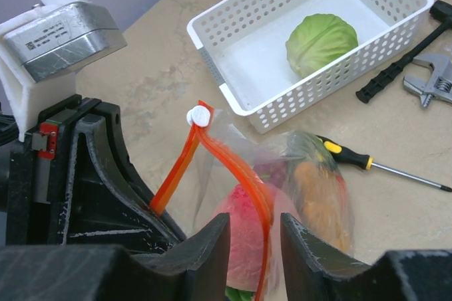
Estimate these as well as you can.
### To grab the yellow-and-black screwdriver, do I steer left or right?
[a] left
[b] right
[b]

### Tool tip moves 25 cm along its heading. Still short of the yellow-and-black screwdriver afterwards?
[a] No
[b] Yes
[a]

